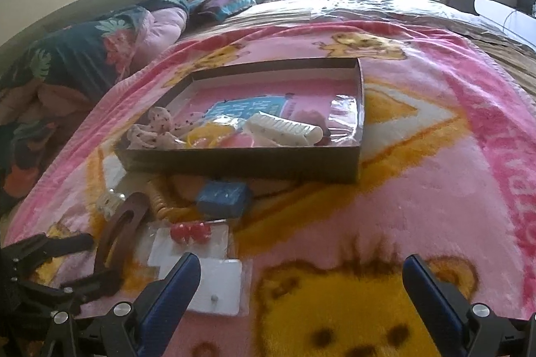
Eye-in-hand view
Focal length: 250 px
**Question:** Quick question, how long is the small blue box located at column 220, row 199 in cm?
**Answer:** 5

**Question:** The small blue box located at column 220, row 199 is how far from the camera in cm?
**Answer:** 20

